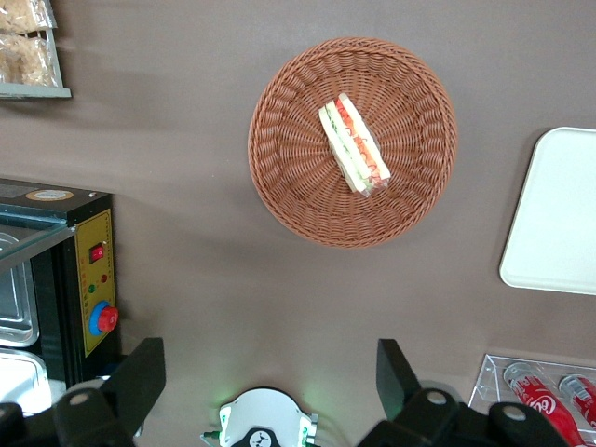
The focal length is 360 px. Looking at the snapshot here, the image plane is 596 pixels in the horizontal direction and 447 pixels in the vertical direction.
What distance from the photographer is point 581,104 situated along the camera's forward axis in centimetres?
52.4

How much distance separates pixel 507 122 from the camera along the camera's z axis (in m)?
0.537

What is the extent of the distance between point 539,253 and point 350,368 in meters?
0.392

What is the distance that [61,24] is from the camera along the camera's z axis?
0.528 m

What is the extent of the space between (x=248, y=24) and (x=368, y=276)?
0.438m

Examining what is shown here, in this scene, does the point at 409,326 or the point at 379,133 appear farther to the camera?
the point at 409,326

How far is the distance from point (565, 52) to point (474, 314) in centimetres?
42.8

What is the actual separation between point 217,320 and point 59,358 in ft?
0.831

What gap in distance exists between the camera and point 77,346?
1.844ft

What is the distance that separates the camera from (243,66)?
533 millimetres

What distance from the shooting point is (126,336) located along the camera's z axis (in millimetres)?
703

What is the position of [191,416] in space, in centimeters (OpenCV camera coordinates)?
(-23.2, 40.0, 76.2)

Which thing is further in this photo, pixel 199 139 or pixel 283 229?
pixel 283 229

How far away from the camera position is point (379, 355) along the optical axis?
14.1cm

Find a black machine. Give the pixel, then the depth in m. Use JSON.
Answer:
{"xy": [80, 279], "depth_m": 0.541}

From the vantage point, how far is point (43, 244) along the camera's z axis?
17.59 inches

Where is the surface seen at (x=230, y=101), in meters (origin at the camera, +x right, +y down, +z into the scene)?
(-0.107, -0.194, 0.550)
